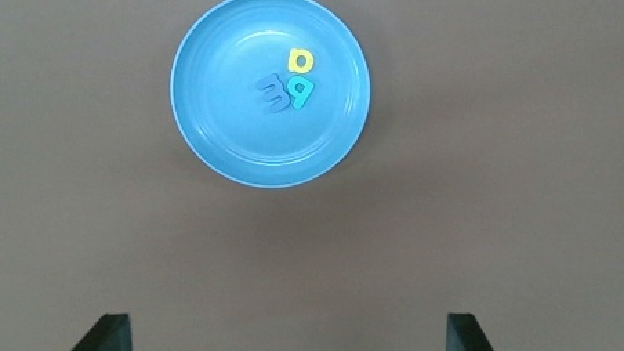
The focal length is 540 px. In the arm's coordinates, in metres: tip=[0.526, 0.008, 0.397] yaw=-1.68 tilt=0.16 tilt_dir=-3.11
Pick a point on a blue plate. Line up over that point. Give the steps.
Blue plate: at (269, 79)
Spot straight below the gripper: (305, 91)
Offset right in the image ≈ -0.036 m
Offset up in the image ≈ 0.013 m
Image right, in the arm's axes = (cos(yaw), sin(yaw)) = (cos(-1.68), sin(-1.68)) = (-0.109, -0.994)
Image up, in the arm's axes = (-sin(yaw), cos(yaw)) = (0.994, -0.109)
Move = offset right · image right + offset up · image up = -0.036 · (-0.109, -0.994) + 0.013 · (0.994, -0.109) = (0.017, 0.034) m
New position = tip + move = (0.526, 0.008) + (0.017, 0.034) = (0.543, 0.042) m
Length of the move = √(0.017² + 0.034²) = 0.038 m
Already lined up (within 0.02 m)? 0.038 ≥ 0.02, so no
